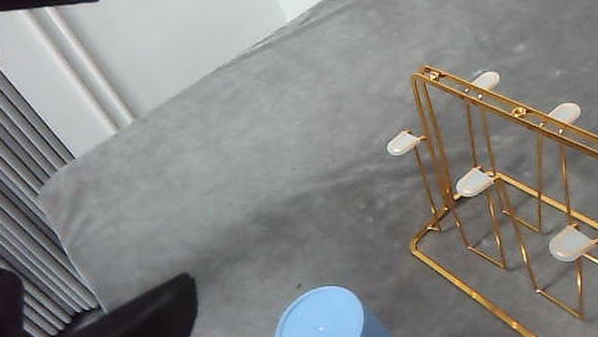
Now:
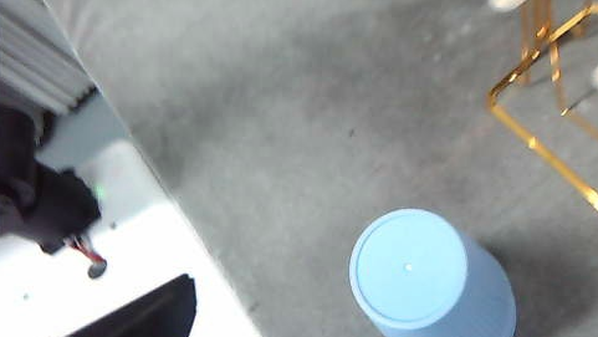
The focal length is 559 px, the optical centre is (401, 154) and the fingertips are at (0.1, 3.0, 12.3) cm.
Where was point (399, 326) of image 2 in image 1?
out of view
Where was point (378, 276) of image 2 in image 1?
out of view
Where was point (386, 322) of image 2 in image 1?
out of view
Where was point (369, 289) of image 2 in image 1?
out of view
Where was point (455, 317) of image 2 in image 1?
out of view
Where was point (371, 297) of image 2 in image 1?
out of view
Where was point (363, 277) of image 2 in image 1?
out of view
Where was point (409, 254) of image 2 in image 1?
[321, 320]
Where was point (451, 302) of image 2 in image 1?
out of view
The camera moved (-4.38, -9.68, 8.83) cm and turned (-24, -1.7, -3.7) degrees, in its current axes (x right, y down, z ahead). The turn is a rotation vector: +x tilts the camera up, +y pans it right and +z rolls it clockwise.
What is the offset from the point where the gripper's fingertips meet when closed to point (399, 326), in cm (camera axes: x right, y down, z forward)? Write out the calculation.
Match in image 1: out of view, so can't triangulate
Depth ≈ 25.4 cm
Right of the camera = (x - centre x) × depth / focal length = (399 - 401) × 25.4 / 559 = -0.1 cm
Down from the camera = (y - centre y) × depth / focal length = (326 - 154) × 25.4 / 559 = 7.8 cm
From the fingertips = (right, down, depth) - fingertips = (-0.1, 7.8, 25.4) - (0.1, 3.0, 12.3) = (-0.2, 4.8, 13.1) cm
Between the fingers? no
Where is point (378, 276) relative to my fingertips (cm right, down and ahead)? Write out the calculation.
Match in image 1: out of view, so can't triangulate
Depth ≈ 26.6 cm
Right of the camera = (x - centre x) × depth / focal length = (378 - 401) × 26.6 / 559 = -1.1 cm
Down from the camera = (y - centre y) × depth / focal length = (276 - 154) × 26.6 / 559 = 5.8 cm
From the fingertips = (right, down, depth) - fingertips = (-1.1, 5.8, 26.6) - (0.1, 3.0, 12.3) = (-1.2, 2.8, 14.3) cm
Between the fingers? no
